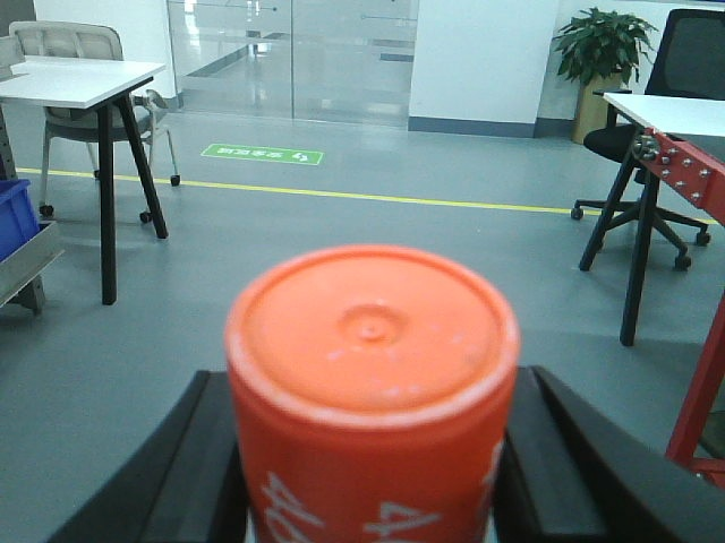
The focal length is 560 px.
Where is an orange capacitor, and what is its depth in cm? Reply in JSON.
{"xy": [372, 351], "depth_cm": 7.8}
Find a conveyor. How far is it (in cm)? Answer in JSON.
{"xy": [682, 169], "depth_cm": 120.1}
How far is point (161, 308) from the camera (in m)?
2.016
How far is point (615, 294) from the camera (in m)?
2.241
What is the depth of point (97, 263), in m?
2.304
